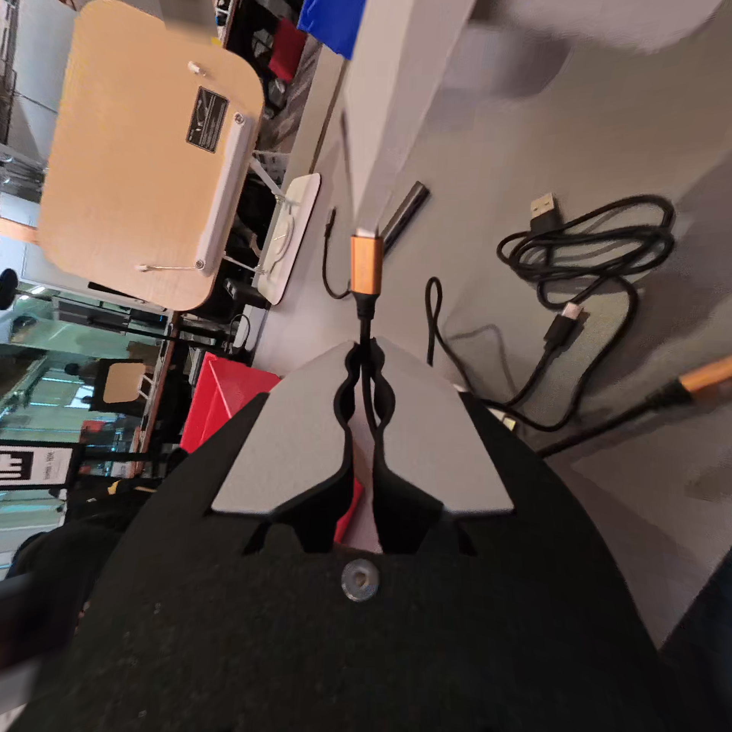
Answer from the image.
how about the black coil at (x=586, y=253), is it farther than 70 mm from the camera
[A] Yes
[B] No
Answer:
[A]
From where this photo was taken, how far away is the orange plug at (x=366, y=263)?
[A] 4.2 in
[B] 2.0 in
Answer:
[A]
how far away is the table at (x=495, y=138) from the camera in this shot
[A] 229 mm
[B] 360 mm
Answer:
[A]
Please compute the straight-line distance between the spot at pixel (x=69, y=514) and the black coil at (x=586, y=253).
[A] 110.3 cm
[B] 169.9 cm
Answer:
[B]
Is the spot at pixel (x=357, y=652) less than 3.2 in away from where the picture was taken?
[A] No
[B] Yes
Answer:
[B]
